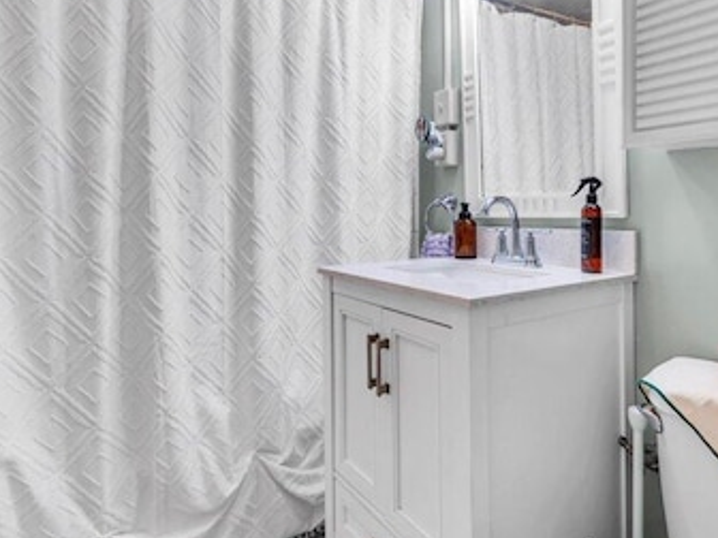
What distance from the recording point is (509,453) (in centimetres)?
113

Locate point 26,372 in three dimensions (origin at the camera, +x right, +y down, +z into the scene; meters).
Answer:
(-0.85, 0.26, 1.42)

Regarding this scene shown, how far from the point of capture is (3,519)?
4.62 feet

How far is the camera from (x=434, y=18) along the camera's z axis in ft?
6.48

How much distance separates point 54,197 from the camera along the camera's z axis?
1.41m

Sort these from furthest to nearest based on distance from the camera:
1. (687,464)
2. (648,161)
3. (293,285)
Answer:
(293,285)
(648,161)
(687,464)

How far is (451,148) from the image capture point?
6.25ft

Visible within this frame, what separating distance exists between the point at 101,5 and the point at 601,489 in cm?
180

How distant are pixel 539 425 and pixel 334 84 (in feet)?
4.17

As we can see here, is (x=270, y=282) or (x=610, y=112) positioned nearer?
(x=610, y=112)

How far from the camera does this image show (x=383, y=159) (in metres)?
1.95

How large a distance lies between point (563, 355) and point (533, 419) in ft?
0.52

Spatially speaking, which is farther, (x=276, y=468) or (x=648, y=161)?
(x=276, y=468)

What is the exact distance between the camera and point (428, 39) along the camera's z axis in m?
2.03

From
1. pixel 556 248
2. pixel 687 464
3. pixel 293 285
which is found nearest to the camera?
pixel 687 464

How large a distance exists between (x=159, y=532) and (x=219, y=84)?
1341 millimetres

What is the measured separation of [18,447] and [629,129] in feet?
5.42

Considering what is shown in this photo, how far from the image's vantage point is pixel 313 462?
190 cm

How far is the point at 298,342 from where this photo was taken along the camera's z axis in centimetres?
183

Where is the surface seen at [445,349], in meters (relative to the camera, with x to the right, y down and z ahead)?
(0.18, 0.16, 1.13)

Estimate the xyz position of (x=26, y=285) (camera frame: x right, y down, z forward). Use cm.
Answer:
(-85, 3, 140)

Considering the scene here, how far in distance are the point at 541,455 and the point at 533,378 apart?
17 cm
